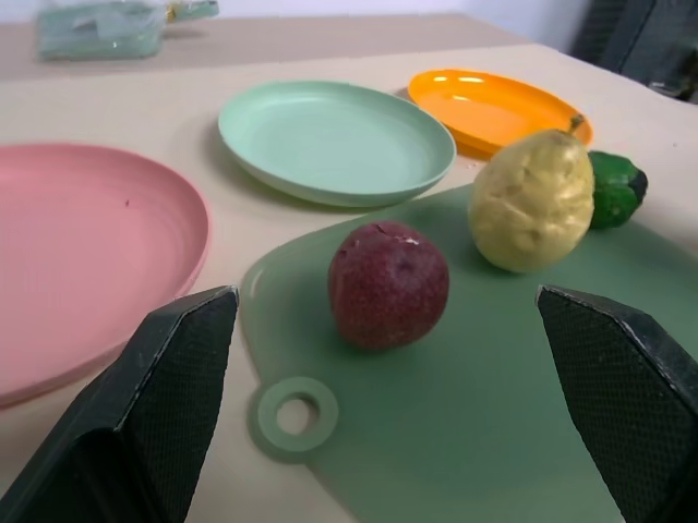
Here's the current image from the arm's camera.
In camera coordinates, the spot at (x=516, y=267) has a depth of 25.3 centimeters.
The depth of the red fruit located at (x=388, y=286) is 17.8 centimeters.
Looking at the spot at (x=608, y=356) and the spot at (x=343, y=215), the camera sits closer to the spot at (x=608, y=356).
Checking the spot at (x=205, y=153) against the spot at (x=610, y=435), the one with less depth is the spot at (x=610, y=435).
The spot at (x=310, y=448) sits 17.4 centimeters from the camera.
